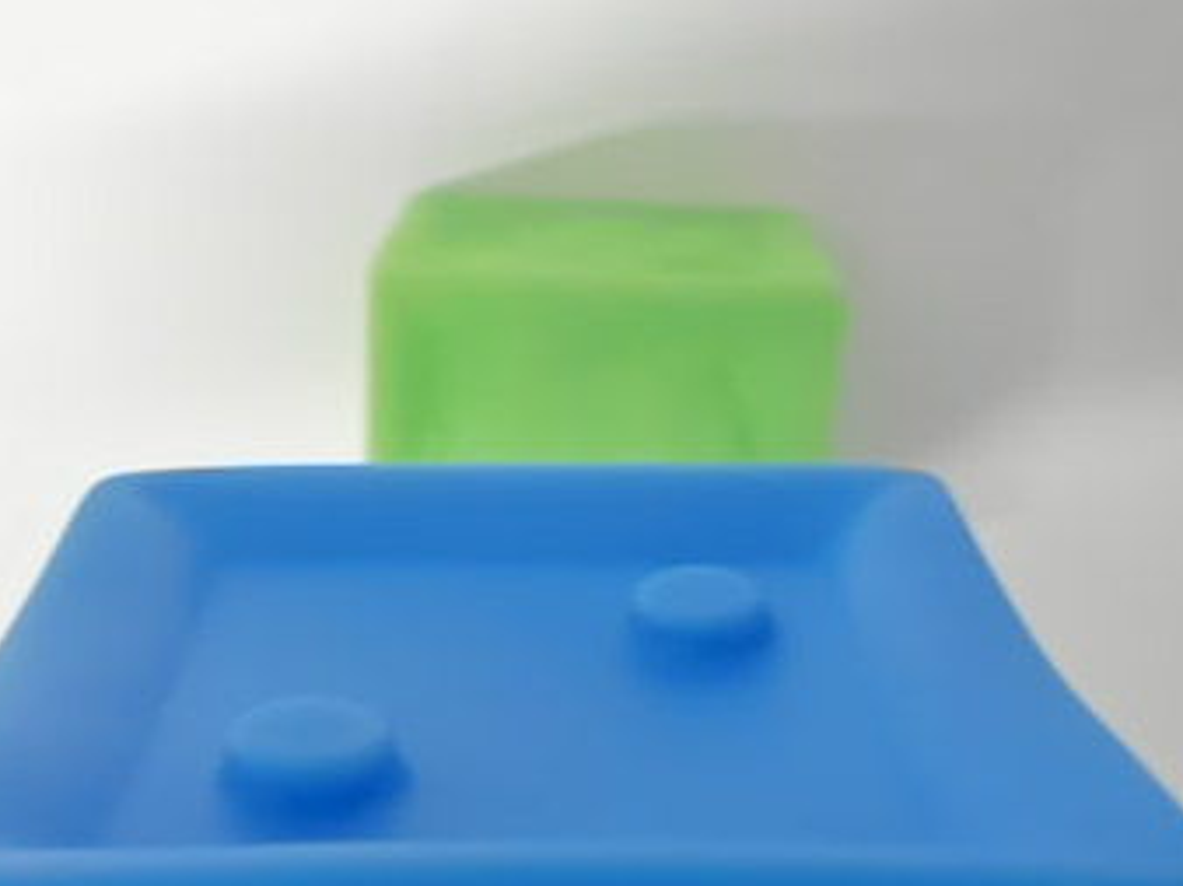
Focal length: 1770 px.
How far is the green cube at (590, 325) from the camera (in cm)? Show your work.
Real size ≈ 5.2 cm
Edge pixels: (372, 325), (841, 325)
Size in the image = 841 − 372 = 469 px
Distance = focal length × real size / size in the image = 1770 × 5.2 / 469 = 19.6 cm
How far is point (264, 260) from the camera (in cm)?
24.8
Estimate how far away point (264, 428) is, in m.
0.254
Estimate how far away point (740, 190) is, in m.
0.244
